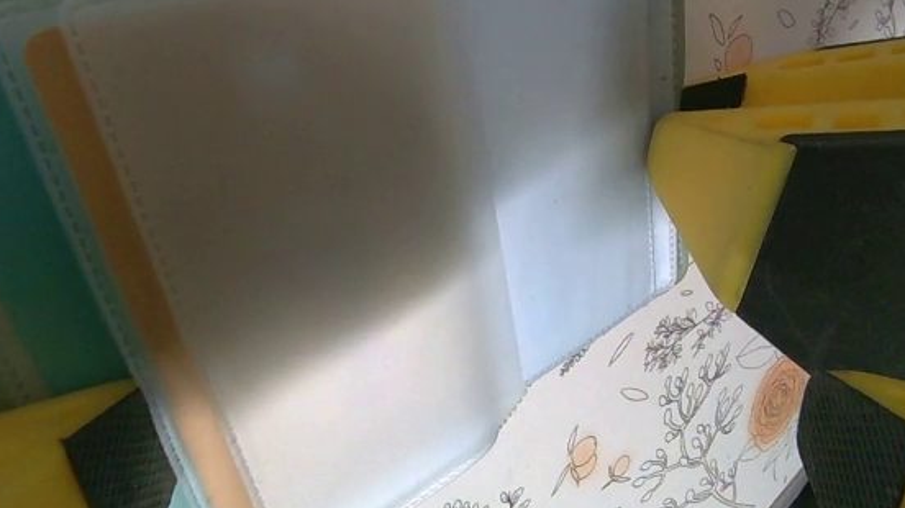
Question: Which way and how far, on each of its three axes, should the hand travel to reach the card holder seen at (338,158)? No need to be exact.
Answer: left: 2 centimeters, up: 3 centimeters, forward: 2 centimeters

